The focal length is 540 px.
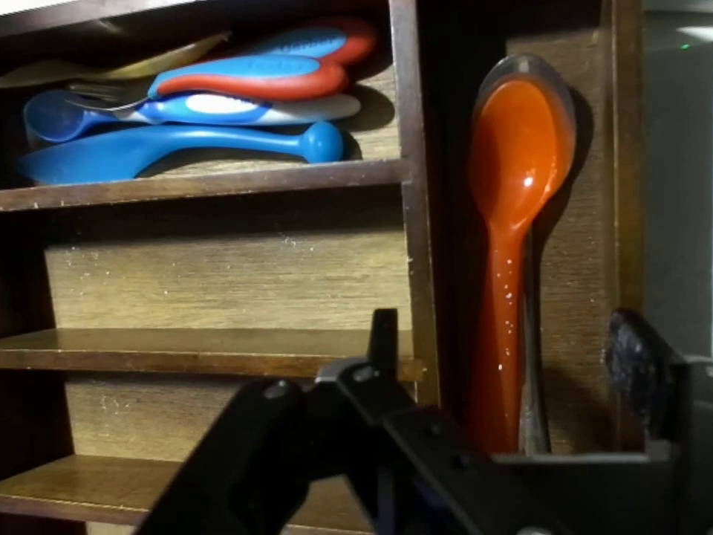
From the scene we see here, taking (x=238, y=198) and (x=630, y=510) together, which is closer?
(x=630, y=510)

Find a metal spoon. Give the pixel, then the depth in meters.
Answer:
(535, 401), 0.224 meters

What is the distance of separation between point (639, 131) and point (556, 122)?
3.9 centimetres

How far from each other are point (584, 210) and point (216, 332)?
17.3 centimetres

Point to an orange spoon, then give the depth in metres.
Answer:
(522, 148), 0.202 metres

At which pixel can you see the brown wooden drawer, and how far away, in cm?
(413, 222), 18.8 cm

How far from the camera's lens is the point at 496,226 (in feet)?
0.704

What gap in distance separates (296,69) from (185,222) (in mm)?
99

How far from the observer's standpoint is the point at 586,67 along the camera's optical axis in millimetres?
200

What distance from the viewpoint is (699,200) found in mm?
201

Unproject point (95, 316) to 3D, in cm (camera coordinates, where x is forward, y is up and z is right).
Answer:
(29.6, -2.6, -13.4)

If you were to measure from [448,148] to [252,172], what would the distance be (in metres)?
0.079

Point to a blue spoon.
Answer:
[56, 116]

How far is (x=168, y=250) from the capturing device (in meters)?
0.277

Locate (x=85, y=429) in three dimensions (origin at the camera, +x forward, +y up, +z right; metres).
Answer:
(0.309, -0.088, -0.145)

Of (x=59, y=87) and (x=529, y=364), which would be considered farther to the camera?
(x=59, y=87)

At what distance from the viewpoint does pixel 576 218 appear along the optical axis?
210 mm

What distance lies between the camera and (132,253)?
28.5 centimetres

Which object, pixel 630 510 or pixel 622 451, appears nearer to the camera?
pixel 630 510

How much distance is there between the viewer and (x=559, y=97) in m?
0.194

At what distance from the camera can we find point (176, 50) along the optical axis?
25.4 cm
